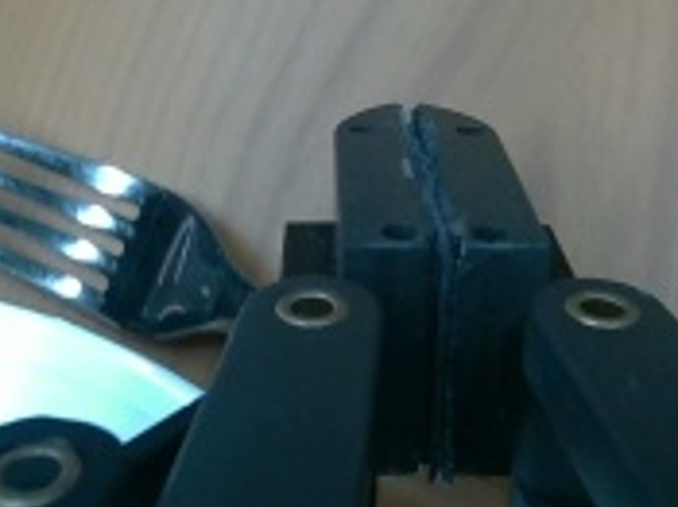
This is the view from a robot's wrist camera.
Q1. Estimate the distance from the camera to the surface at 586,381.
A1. approx. 2.7 inches

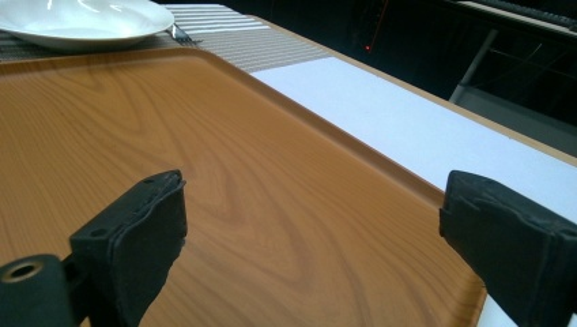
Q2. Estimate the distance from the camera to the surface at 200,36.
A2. approx. 17.8 inches

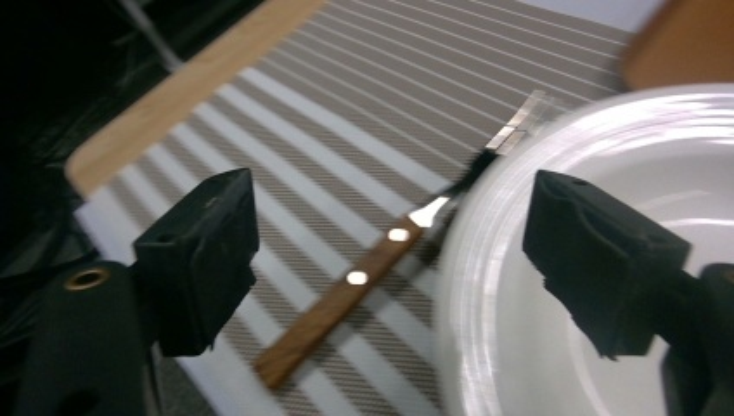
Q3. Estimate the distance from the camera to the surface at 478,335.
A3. approx. 5.2 inches

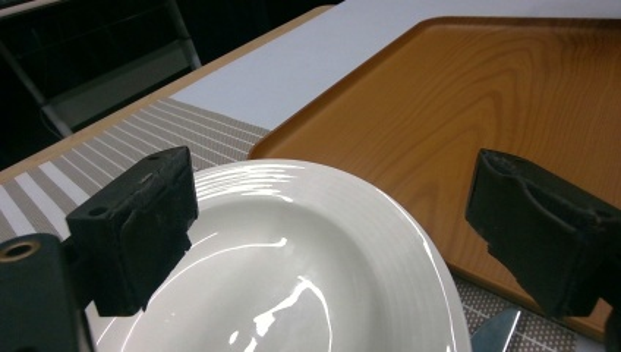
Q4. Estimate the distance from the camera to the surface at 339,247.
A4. approx. 6.7 inches

